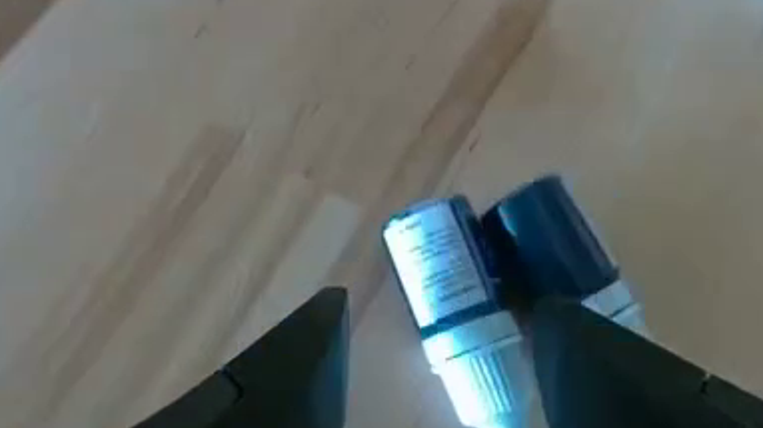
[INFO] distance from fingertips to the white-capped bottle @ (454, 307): 1.3 cm
